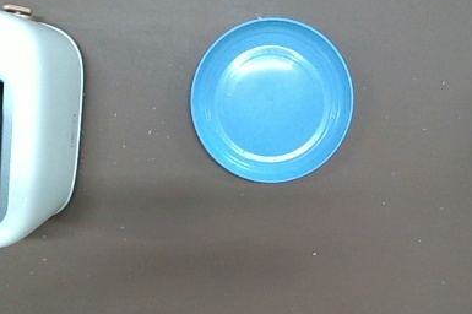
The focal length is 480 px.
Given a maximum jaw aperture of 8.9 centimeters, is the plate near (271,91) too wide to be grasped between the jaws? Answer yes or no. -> Yes
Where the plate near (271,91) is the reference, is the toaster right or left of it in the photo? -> Left
